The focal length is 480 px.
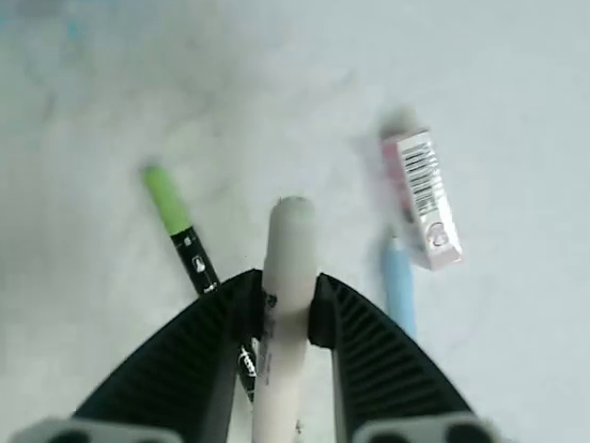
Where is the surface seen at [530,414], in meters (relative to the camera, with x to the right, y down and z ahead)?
(0.114, 0.093, 0.230)

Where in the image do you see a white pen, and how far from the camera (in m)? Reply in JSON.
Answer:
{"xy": [289, 249], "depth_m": 0.124}

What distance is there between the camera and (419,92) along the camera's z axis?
0.203 metres

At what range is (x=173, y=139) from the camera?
0.187 m

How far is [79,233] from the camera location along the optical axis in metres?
0.186

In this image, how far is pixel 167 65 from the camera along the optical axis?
183 mm

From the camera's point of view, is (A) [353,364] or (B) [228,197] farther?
(B) [228,197]

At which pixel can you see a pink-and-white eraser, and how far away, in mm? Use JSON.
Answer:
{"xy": [424, 195], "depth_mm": 199}

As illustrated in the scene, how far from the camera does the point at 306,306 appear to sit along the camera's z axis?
5.19 inches

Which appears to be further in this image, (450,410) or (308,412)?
(308,412)

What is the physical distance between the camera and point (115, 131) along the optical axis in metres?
0.183

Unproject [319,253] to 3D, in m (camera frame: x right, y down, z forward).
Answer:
(0.010, 0.013, 0.203)

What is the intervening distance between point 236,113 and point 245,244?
0.052 m

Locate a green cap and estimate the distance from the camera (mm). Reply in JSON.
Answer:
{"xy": [175, 223], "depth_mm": 188}

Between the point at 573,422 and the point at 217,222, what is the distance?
7.90 inches

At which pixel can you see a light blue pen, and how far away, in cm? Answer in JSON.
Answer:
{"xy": [400, 288], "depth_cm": 20.7}

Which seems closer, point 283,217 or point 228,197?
point 283,217

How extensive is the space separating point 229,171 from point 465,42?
0.115 m

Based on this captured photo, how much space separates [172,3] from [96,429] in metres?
0.154

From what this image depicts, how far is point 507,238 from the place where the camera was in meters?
0.220

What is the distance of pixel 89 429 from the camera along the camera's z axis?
0.078 m
